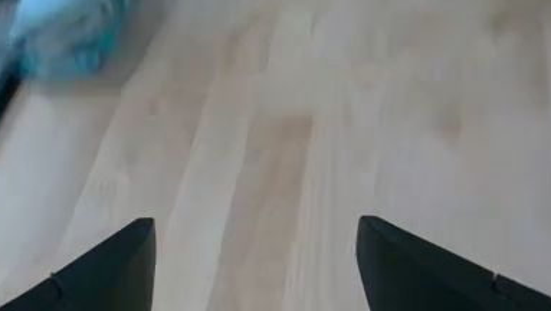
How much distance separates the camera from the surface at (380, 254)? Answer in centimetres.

Estimated at 9.6 cm.

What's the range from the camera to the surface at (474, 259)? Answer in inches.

10.0 in.

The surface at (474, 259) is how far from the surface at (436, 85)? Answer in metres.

0.119 m

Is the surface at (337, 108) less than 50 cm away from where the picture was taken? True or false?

True

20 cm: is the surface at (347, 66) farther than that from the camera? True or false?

True

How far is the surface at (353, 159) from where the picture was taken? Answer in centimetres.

I'd estimate 30.9 cm.

